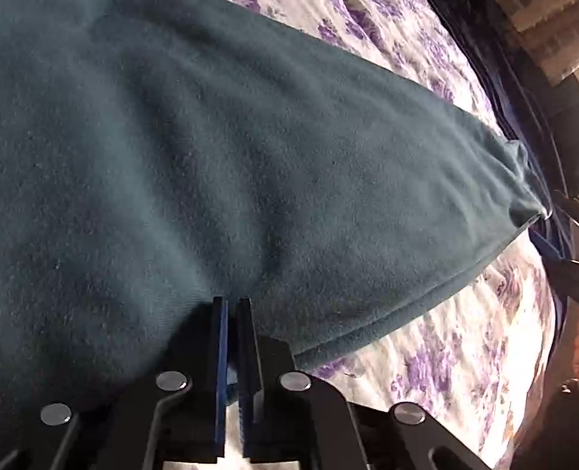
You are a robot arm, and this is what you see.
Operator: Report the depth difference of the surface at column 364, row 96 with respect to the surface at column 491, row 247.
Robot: -5.5 centimetres
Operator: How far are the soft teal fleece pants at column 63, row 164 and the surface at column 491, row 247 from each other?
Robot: 27.2 centimetres
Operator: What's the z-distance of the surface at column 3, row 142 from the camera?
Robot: 8.0 centimetres
